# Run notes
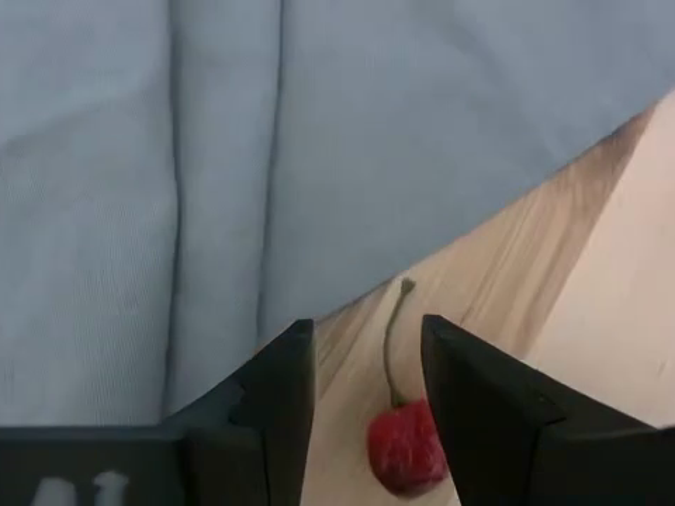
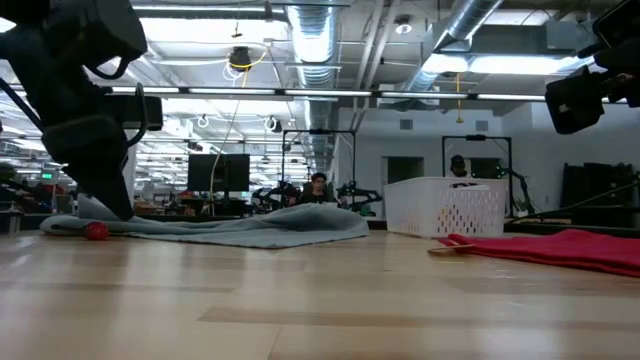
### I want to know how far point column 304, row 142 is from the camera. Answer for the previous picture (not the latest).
About 13.7 cm.

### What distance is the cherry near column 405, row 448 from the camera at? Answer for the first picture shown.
About 11.9 cm.

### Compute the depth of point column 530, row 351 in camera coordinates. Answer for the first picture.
About 13.1 cm.

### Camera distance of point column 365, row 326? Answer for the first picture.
About 13.1 cm.

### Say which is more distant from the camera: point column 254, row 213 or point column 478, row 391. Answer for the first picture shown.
Point column 254, row 213.

